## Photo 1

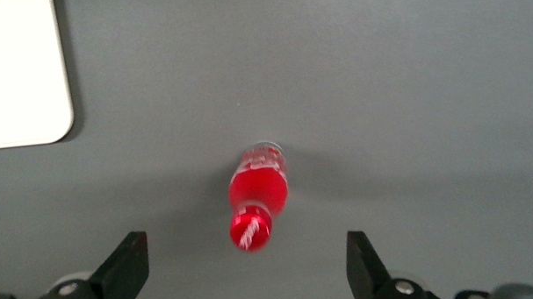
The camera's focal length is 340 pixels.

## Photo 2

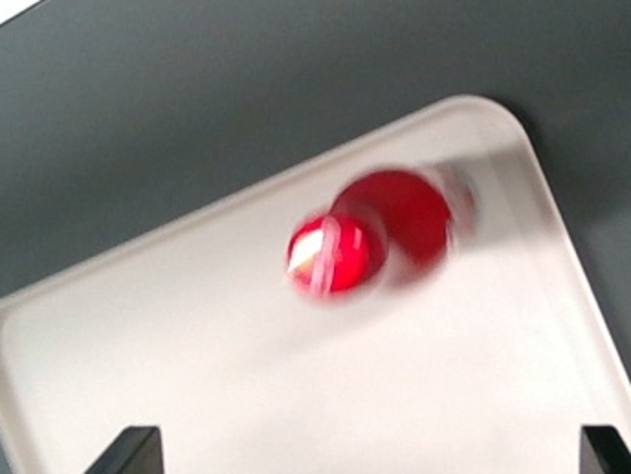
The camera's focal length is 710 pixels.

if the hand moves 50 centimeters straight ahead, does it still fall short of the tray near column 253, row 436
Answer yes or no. no
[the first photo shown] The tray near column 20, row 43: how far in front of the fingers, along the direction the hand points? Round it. 25 centimeters
